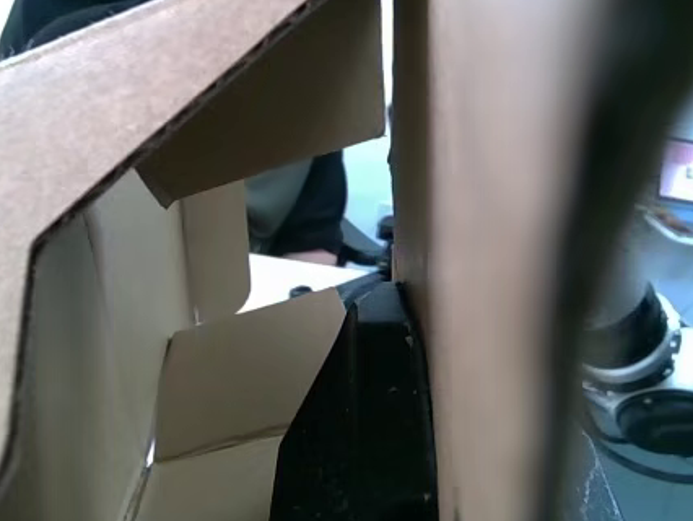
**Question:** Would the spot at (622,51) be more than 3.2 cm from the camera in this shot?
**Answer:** Yes.

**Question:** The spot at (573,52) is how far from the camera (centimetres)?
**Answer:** Looks like 4.9 cm.

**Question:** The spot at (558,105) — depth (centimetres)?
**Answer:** Approximately 5.0 cm.

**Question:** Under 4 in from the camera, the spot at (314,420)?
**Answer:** Yes.

